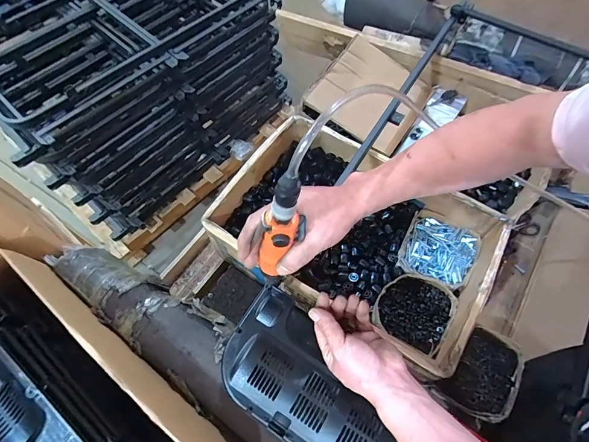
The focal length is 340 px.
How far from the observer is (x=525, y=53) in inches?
33.03

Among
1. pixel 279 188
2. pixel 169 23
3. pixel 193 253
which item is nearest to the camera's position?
pixel 279 188

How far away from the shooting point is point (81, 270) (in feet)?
2.012

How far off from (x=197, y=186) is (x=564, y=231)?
1393 millimetres

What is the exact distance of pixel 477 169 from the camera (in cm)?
41.2

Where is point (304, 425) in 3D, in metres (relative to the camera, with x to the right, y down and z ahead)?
(0.013, 0.273, 0.457)

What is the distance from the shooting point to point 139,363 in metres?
0.554

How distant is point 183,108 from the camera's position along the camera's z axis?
1.330 m

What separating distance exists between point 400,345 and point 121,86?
115.0 centimetres

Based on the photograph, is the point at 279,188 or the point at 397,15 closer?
the point at 279,188

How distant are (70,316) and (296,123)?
1.876ft

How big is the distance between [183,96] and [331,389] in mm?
1173

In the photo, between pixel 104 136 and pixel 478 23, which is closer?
pixel 478 23

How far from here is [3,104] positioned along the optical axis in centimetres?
105.6

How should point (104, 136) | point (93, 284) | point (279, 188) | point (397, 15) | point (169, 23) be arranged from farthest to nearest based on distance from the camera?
1. point (169, 23)
2. point (104, 136)
3. point (397, 15)
4. point (93, 284)
5. point (279, 188)

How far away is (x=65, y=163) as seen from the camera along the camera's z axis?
43.81 inches

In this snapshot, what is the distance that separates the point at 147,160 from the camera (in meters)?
1.373

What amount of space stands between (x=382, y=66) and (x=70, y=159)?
3.315 feet

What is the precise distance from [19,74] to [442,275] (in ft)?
5.433

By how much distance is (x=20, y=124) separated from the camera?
103.0 centimetres

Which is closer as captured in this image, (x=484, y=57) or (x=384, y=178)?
(x=384, y=178)

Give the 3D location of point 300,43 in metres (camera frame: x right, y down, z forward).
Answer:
(0.020, -0.552, 1.063)

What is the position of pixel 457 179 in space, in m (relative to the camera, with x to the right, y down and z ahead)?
(0.198, -0.050, 0.417)
